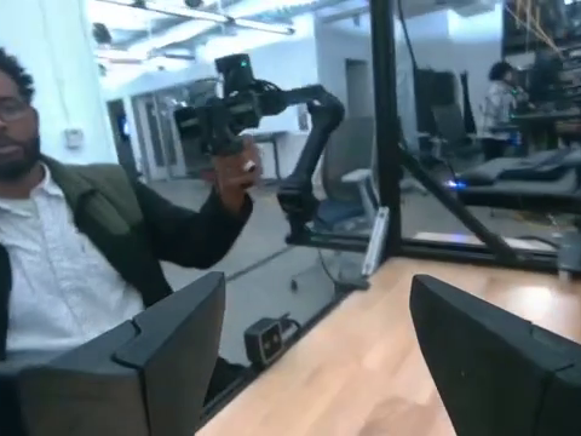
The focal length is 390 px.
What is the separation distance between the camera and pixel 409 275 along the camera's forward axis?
0.734 m

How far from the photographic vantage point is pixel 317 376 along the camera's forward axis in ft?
1.577

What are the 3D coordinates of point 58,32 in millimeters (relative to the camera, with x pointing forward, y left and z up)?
(2906, 1731, 1388)

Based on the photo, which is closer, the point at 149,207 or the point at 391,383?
the point at 391,383

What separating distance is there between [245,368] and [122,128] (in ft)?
15.182

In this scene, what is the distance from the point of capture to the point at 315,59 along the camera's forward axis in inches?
193.02

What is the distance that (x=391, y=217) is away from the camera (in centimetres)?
82.4

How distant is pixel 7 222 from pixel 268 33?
4.883 m

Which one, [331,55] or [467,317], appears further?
[331,55]

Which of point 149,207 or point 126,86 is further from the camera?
point 126,86

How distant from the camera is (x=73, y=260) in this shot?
2.321 ft

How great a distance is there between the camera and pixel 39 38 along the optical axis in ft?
9.274

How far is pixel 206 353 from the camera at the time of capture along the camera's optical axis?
3.49 inches

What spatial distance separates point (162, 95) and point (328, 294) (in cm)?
463.2

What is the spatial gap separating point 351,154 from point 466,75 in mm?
2586

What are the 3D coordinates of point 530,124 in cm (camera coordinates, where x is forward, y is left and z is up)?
(309.1, -189.9, 74.1)

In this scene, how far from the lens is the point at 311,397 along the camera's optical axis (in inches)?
17.50
